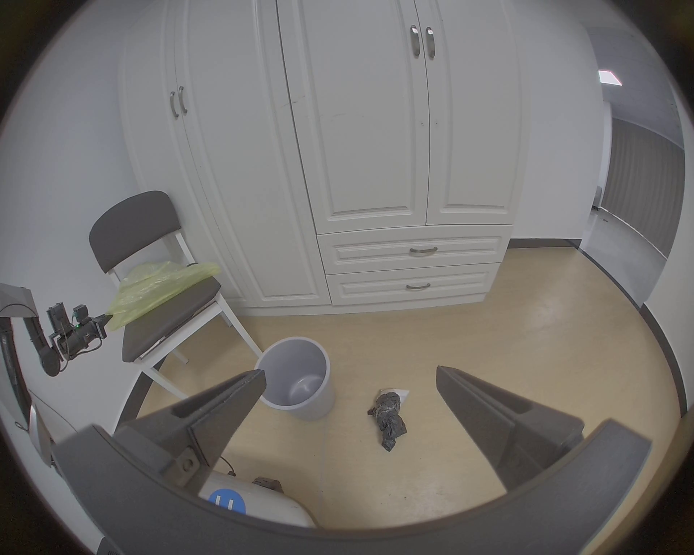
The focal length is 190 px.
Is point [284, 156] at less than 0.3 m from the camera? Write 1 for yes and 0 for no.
0
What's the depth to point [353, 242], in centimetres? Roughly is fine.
69
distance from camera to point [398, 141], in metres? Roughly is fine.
0.47
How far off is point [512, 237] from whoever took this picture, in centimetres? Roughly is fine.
119
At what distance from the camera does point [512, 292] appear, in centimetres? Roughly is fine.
89
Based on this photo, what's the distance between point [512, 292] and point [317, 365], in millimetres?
1140
